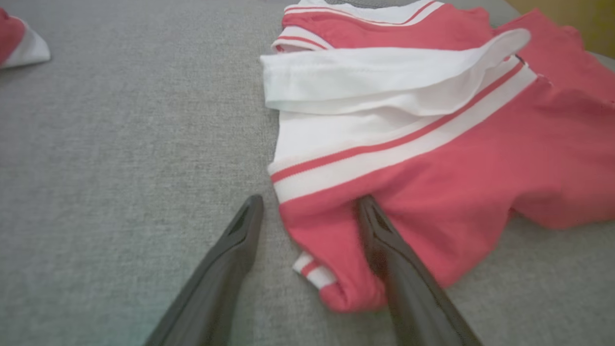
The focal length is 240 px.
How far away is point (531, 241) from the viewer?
0.105 meters

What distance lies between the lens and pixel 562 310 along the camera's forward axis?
90mm

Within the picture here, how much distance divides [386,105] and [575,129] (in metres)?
0.113

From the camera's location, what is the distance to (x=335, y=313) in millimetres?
79

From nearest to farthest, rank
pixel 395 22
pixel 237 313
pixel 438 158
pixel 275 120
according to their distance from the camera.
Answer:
pixel 237 313
pixel 438 158
pixel 275 120
pixel 395 22

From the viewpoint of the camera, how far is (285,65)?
0.407 ft

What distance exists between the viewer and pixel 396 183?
0.099 meters

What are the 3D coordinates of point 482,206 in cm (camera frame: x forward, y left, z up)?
(8.9, -6.6, -1.3)

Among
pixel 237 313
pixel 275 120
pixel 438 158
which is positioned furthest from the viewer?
pixel 275 120

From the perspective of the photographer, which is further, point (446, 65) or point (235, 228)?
point (446, 65)

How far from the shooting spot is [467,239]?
87 mm

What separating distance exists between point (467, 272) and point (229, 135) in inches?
4.70

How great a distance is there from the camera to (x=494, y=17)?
1.544 ft

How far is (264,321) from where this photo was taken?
0.074 metres

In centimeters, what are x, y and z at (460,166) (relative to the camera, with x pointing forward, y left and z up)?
(10.3, -6.6, 0.3)

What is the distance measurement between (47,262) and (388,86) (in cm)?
15.1

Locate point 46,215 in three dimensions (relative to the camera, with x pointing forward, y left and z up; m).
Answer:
(0.082, 0.095, -0.015)

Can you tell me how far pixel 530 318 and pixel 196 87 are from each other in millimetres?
186

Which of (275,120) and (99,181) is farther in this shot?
(275,120)

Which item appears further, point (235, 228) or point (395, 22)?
point (395, 22)

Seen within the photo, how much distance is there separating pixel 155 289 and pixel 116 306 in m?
0.012

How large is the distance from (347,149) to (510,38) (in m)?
0.100

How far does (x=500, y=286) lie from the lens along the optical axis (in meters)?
0.092
